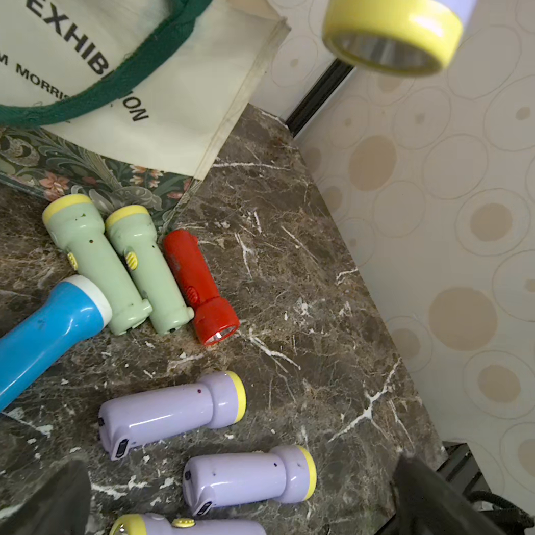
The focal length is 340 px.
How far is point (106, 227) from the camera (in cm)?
33.7
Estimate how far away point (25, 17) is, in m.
0.206
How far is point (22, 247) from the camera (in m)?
0.300
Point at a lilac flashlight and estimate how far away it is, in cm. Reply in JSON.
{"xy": [151, 416], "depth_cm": 26.2}
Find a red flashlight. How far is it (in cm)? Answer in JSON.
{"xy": [215, 320], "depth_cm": 33.9}
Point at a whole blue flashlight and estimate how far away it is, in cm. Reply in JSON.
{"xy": [73, 316], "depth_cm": 25.6}
